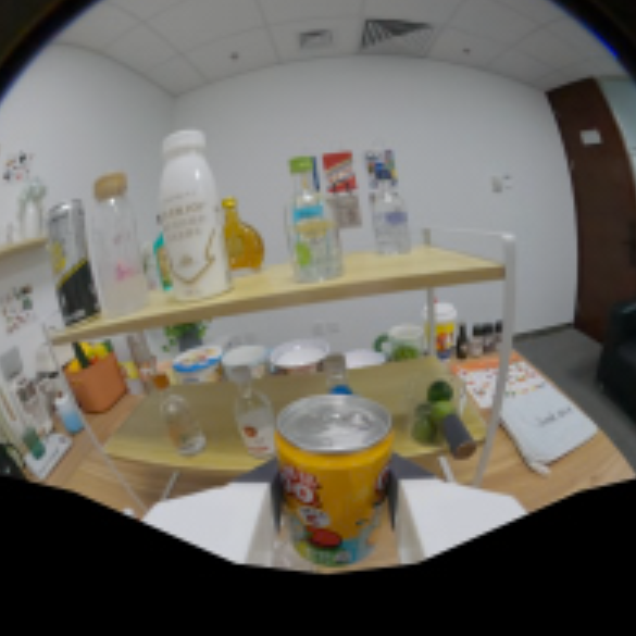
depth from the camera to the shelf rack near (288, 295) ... 19.1 centimetres.
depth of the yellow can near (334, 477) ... 8.7 centimetres.
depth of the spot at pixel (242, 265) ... 31.6 centimetres.
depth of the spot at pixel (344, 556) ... 9.7 centimetres.
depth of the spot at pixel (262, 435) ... 25.4 centimetres.
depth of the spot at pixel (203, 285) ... 20.8 centimetres.
